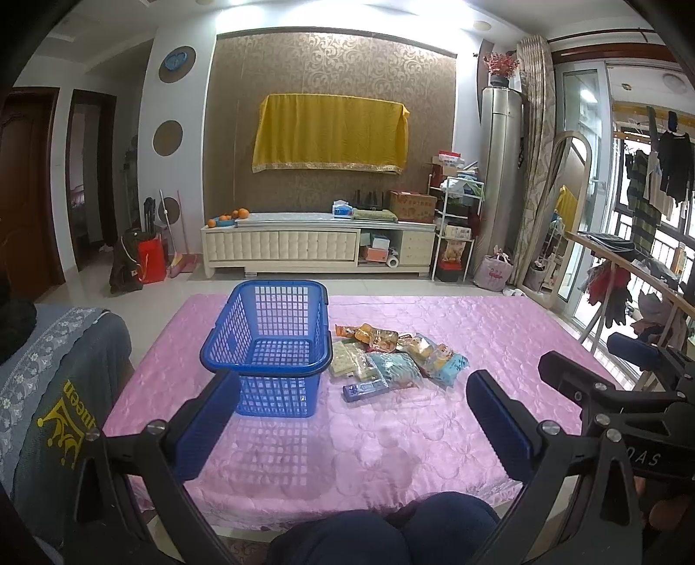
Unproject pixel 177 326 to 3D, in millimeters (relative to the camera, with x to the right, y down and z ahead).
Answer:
(-404, 80, 526)

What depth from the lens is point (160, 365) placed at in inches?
16.02

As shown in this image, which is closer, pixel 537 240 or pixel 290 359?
pixel 290 359

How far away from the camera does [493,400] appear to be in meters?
0.08

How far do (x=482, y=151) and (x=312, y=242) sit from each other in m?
1.47

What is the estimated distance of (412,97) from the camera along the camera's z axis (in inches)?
63.92

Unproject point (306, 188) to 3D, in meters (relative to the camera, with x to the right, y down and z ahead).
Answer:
(-0.337, -0.768, 1.872)

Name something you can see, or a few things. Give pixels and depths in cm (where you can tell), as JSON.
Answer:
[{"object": "empty blue plastic basket", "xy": [267, 343], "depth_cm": 51.7}, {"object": "pink quilted table cover", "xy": [391, 447], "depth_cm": 32.5}, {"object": "grey cloth-covered seat", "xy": [56, 391]}]

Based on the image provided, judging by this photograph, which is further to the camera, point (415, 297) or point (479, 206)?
point (479, 206)

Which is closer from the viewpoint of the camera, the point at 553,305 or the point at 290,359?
the point at 290,359

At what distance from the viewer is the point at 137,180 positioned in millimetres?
1489

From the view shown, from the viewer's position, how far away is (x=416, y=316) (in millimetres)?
648

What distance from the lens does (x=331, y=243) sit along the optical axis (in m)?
1.75

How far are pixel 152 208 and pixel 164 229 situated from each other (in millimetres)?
210

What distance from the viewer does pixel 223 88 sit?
1.38 metres

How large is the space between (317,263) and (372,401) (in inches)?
57.39

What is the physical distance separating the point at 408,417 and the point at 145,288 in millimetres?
1921

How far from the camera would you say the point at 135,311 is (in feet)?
4.05
